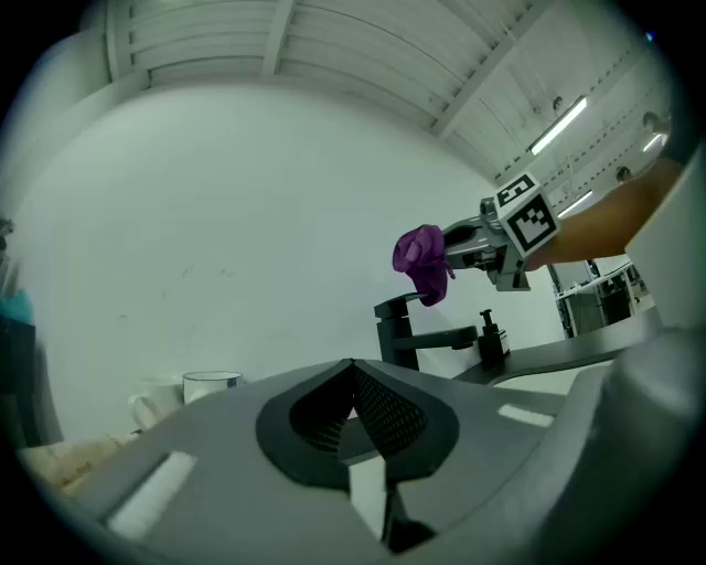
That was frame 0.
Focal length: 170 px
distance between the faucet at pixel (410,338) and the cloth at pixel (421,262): 10.5 centimeters
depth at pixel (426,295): 25.5 centimeters
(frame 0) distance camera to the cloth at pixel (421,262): 22.1 centimeters
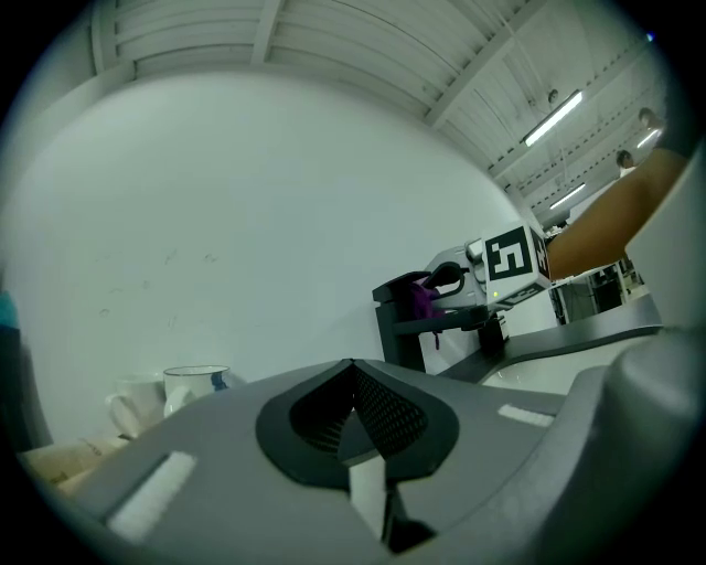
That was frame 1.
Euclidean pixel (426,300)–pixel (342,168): 41.1 centimeters
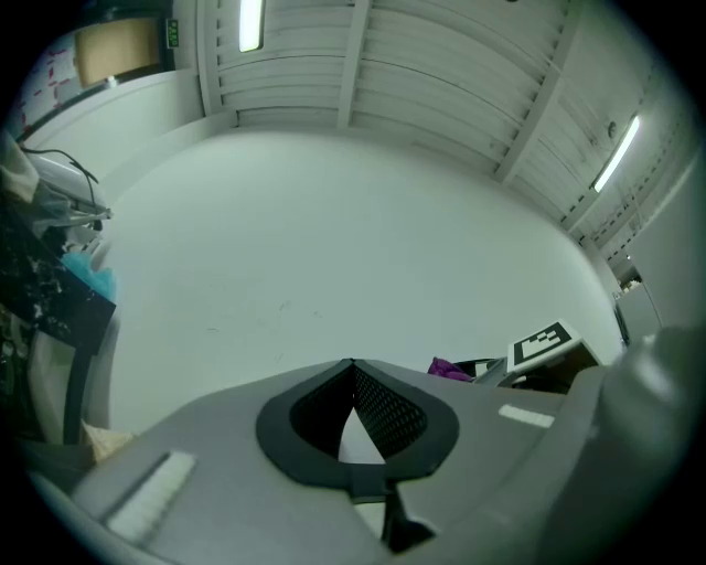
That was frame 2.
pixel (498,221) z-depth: 77.2 centimeters
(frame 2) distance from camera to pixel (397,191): 67.6 centimeters
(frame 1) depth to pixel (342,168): 41.4 centimeters
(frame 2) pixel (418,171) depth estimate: 90.9 centimeters
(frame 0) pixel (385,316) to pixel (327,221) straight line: 24.7 centimeters
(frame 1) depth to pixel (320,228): 31.0 centimeters
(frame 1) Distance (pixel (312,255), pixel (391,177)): 42.3 centimeters
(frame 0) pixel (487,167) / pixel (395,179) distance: 350.8 centimeters
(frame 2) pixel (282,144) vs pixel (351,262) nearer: Pixel (351,262)
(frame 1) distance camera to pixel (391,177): 50.2 centimeters
